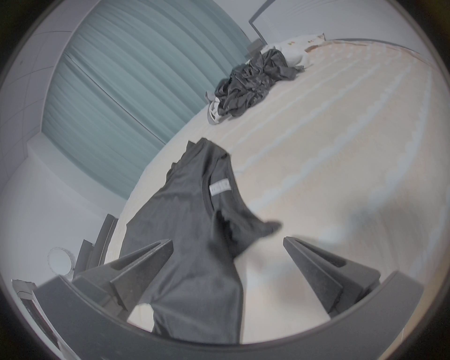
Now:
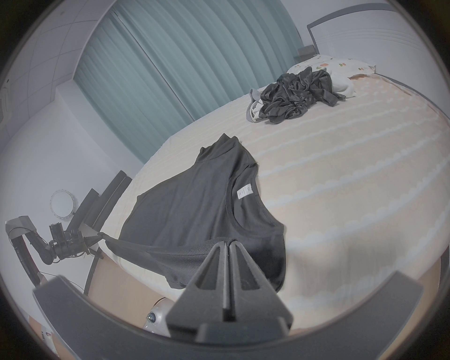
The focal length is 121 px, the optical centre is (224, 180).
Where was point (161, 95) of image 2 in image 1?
[127, 128]
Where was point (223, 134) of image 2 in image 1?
[189, 142]
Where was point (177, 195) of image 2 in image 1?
[153, 227]
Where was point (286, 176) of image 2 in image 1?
[264, 164]
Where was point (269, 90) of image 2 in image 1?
[221, 85]
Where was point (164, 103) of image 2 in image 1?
[132, 135]
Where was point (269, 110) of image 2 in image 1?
[227, 104]
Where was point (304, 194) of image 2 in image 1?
[296, 177]
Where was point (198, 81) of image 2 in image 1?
[159, 104]
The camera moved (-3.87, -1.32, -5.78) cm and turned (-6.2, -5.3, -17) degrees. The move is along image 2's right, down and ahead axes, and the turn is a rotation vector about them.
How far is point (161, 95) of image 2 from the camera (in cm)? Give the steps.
Same point in image 1: (127, 128)
Lens distortion: too large to triangulate
Depth ~ 137.1 cm
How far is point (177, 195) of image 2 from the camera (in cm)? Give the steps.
Same point in image 1: (153, 227)
Lens distortion: too large to triangulate
Depth ~ 36.7 cm
